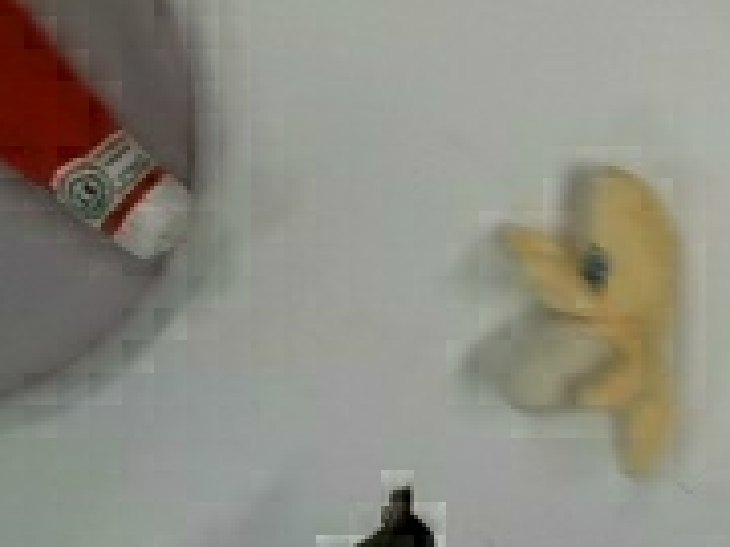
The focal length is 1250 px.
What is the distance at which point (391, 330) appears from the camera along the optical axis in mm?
533

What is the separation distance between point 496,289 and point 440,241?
3.2 cm

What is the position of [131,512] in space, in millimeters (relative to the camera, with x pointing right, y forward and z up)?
(-97, 530, -100)

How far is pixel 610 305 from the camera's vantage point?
0.514 metres

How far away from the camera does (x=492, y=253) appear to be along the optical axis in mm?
534

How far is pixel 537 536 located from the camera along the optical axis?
1.693 ft

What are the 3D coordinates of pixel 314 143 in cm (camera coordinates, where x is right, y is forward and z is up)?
(-2.1, 53.8, 5.5)

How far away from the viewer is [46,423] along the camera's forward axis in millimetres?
535

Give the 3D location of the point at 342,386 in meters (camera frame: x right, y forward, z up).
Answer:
(-0.009, 0.532, -0.048)

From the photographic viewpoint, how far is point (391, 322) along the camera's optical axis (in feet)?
1.751

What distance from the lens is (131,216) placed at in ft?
1.558

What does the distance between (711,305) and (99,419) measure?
263 mm

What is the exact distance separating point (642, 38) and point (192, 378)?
24.2cm

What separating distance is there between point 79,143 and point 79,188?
0.053ft

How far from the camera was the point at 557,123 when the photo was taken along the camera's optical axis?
21.18 inches

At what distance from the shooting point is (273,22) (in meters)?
0.537

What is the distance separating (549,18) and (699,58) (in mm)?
67

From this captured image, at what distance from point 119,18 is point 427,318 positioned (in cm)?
17.1
